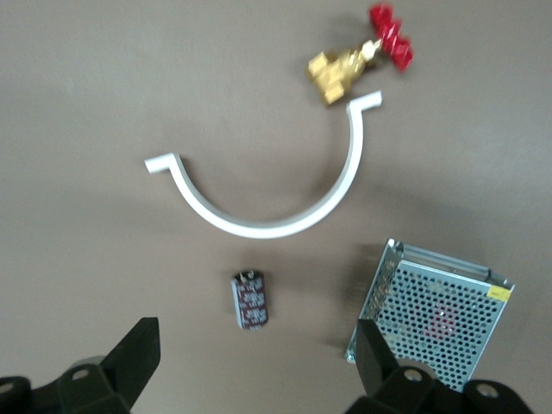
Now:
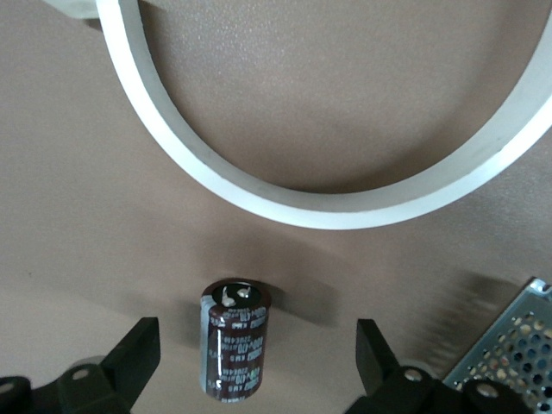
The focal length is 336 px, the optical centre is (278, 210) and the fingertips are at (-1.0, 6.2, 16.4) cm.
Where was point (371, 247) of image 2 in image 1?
[305, 239]
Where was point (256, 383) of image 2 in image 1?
[265, 318]
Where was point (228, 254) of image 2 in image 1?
[239, 259]
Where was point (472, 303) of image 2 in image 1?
[364, 258]
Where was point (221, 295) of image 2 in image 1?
[240, 277]
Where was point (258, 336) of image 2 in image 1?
[260, 292]
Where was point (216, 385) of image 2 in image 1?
[246, 321]
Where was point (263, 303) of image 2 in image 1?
[260, 277]
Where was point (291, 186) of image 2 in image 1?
[263, 220]
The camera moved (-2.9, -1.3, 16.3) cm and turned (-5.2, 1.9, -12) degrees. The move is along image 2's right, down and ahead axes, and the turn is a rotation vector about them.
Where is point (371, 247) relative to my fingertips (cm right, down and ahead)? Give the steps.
In image 1: (305, 239)
Lens distortion: small
With the camera's turn undone = (305, 239) rotated by (5.2, -1.9, 12) degrees = (290, 212)
Parallax in x = 290 − 371 = -81 px
Pixels from centre = 290 − 278 = 12 px
Depth = (focal length × move right − pixels from centre × move ahead) / parallax = (336 × (-2.9) − 12 × 16.3) / (-81) = (-974.4 − 195.6) / (-81) = -1170 / (-81) = 14.4 cm
Right of the camera = (x − centre x) × depth / focal length = (371 − 278) × 14.4 / 336 = 4.0 cm
Down from the camera = (y − centre y) × depth / focal length = (247 − 210) × 14.4 / 336 = 1.6 cm
From the fingertips = (right, down, depth) − fingertips = (4.0, 1.6, 14.4) − (-1.0, 6.2, 16.4) = (5.0, -4.6, -2.0) cm
Would closing now pinch that exact spot? no
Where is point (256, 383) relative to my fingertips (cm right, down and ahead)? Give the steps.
In image 1: (265, 318)
Lens distortion: small
With the camera's turn undone = (265, 318) rotated by (5.2, -1.9, 12) degrees = (236, 280)
Parallax in y = 280 − 383 = -103 px
Pixels from centre = 280 − 210 = 70 px
Depth = (focal length × move down − pixels from centre × move ahead) / parallax = (336 × (-1.3) − 70 × 16.3) / (-103) = (-436.8 − 1141) / (-103) = -1577.8 / (-103) = 15.3 cm
Right of the camera = (x − centre x) × depth / focal length = (256 − 278) × 15.3 / 336 = -1.0 cm
Down from the camera = (y − centre y) × depth / focal length = (383 − 210) × 15.3 / 336 = 7.9 cm
From the fingertips = (right, down, depth) − fingertips = (-1.0, 7.9, 15.3) − (-1.0, 6.2, 16.4) = (0.0, 1.7, -1.1) cm
Would closing now pinch that exact spot? maybe
